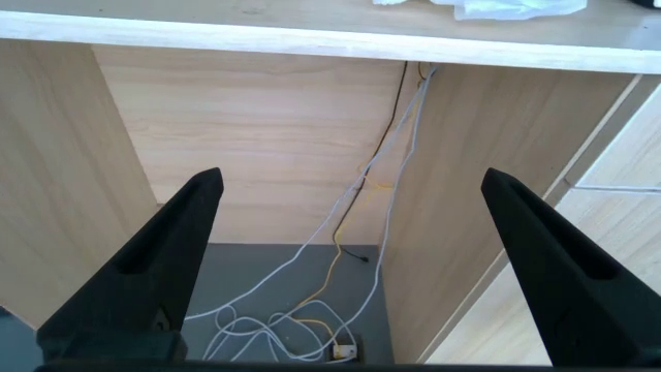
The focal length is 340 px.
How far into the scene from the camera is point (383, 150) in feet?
3.309

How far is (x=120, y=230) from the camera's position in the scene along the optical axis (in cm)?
93.0

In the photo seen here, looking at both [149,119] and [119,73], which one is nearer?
[119,73]

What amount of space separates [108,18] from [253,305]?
1.084 meters

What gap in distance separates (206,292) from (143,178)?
0.441 metres

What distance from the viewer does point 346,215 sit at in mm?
1225

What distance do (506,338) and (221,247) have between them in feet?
3.203

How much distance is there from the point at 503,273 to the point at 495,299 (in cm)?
8.4

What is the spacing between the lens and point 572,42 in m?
0.228

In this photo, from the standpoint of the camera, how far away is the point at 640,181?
388 millimetres

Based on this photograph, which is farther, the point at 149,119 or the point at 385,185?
the point at 385,185

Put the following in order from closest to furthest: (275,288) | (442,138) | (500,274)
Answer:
(500,274), (442,138), (275,288)

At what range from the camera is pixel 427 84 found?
811mm

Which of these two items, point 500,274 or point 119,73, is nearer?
point 500,274

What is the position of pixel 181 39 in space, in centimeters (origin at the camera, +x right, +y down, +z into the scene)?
(-9.7, -10.3, 21.9)

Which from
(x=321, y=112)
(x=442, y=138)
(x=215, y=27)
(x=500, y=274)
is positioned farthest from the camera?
(x=321, y=112)

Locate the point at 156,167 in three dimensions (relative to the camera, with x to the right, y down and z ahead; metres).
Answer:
(-0.536, -0.100, 1.044)

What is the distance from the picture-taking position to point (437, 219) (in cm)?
79.6

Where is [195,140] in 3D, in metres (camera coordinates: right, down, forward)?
(-0.389, -0.172, 0.976)

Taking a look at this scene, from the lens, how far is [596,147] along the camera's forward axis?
0.383 m

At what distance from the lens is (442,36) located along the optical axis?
8.77 inches

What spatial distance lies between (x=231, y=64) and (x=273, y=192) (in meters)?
0.440

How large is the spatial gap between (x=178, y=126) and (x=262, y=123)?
0.761ft
